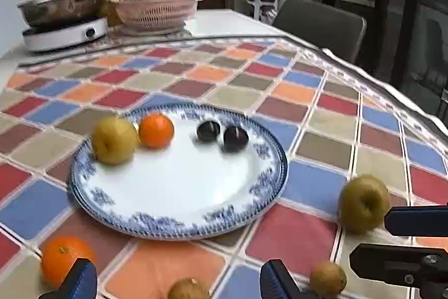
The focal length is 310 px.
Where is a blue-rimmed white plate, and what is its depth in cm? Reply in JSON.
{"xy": [182, 231], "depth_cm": 23.4}
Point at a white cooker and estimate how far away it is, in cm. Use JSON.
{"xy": [64, 32], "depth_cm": 67.2}
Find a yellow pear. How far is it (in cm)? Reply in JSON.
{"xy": [114, 140], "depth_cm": 29.5}
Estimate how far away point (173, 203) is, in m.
0.272
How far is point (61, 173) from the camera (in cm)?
31.6
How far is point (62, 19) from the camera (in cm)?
67.6
